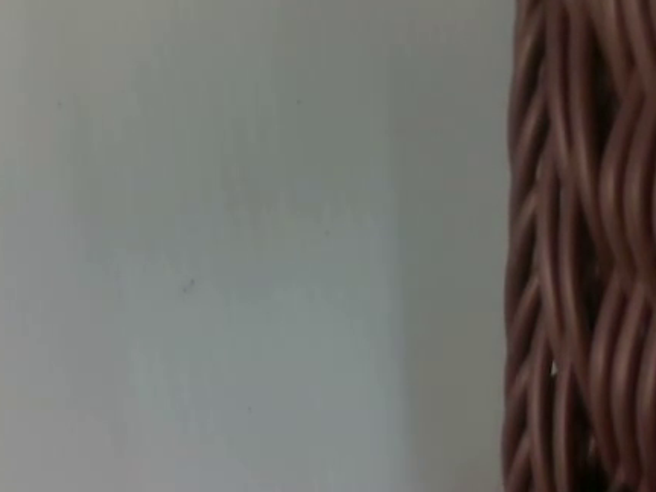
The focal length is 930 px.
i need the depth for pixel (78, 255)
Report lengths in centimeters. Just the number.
21.6
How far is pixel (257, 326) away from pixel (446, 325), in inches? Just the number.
2.3
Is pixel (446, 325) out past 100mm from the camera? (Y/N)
Y
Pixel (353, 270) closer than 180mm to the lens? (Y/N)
N
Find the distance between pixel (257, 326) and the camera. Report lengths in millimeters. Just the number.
239
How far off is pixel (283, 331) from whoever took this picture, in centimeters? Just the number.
24.3
